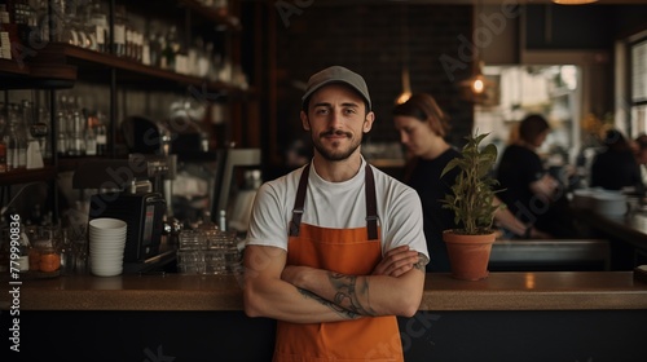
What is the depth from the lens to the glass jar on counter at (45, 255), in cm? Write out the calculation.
Opposite edges: (46, 239), (46, 272)
True size across the view ≈ 11.2 cm
Size in pixels = 272 - 239 = 33 px
Focal length ≈ 770 px
Distance = focal length · true size / size in pixels = 770 · 11.2 / 33 = 261.3 cm
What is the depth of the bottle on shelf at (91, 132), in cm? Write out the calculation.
Opposite edges: (89, 113), (91, 155)
True size across the view ≈ 20.9 cm
Size in pixels = √((91 - 89)² + (155 - 113)²) = 42 px
Distance = focal length · true size / size in pixels = 770 · 20.9 / 42 = 383.2 cm
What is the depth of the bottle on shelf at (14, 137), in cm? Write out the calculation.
Opposite edges: (10, 103), (18, 168)
True size across the view ≈ 25.5 cm
Size in pixels = √((18 - 10)² + (168 - 103)²) = 65 px
Distance = focal length · true size / size in pixels = 770 · 25.5 / 65 = 302.1 cm
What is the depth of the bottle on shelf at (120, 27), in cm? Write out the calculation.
Opposite edges: (120, 5), (119, 56)
True size across the view ≈ 26.1 cm
Size in pixels = √((120 - 119)² + (56 - 5)²) = 51 px
Distance = focal length · true size / size in pixels = 770 · 26.1 / 51 = 394.1 cm
